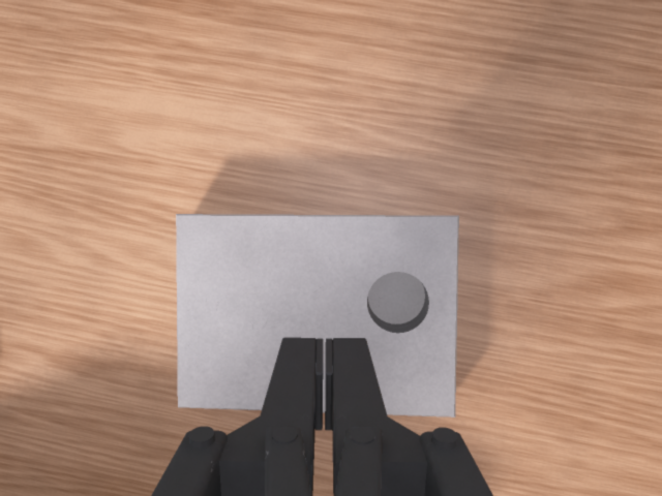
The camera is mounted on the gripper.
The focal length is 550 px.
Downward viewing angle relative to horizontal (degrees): 84
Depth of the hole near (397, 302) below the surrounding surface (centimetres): 1.5
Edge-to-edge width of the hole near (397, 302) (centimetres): 2.0
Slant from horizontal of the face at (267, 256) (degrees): 0
